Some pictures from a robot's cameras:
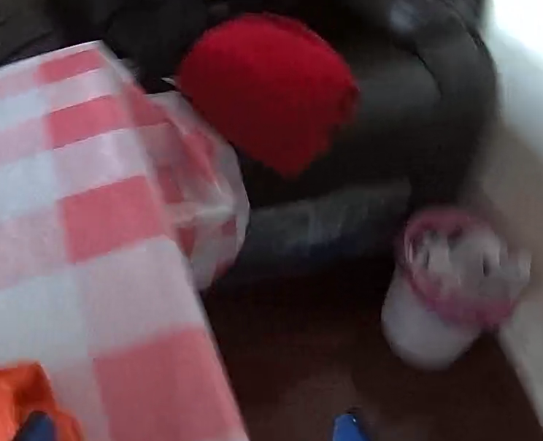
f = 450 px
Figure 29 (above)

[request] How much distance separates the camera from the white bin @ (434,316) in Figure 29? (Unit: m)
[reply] 0.719 meters
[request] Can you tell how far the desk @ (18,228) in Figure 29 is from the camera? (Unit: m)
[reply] 0.229 meters
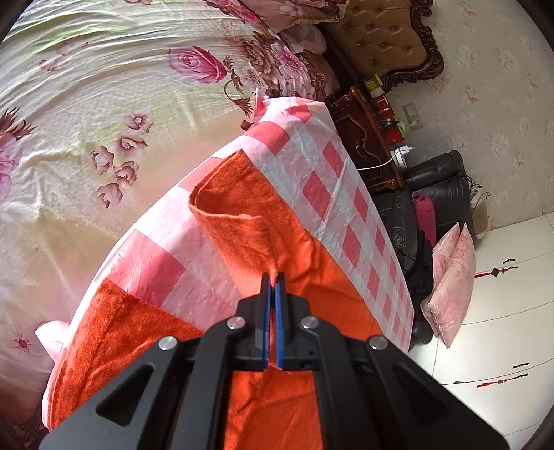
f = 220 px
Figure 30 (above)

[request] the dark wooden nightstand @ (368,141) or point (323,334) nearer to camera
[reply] Point (323,334)
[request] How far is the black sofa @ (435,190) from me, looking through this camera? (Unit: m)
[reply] 1.013 meters
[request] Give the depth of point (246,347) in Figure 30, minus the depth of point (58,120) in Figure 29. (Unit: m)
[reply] -0.234 meters
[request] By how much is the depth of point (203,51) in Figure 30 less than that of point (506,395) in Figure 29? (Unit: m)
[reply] 0.446 meters
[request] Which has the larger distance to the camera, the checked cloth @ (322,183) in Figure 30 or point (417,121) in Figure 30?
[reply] Point (417,121) in Figure 30
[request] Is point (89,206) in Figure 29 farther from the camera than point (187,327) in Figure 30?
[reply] Yes
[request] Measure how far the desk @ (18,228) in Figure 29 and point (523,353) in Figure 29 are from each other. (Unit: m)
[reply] 0.912 meters
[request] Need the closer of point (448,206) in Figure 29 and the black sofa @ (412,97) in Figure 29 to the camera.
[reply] The black sofa @ (412,97) in Figure 29
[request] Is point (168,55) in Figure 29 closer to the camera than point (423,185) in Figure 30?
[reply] Yes
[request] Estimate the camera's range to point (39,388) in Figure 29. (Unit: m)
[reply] 0.141 meters
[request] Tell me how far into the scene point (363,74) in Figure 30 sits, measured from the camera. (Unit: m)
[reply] 0.969 meters
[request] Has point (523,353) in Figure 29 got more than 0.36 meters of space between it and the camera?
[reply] Yes
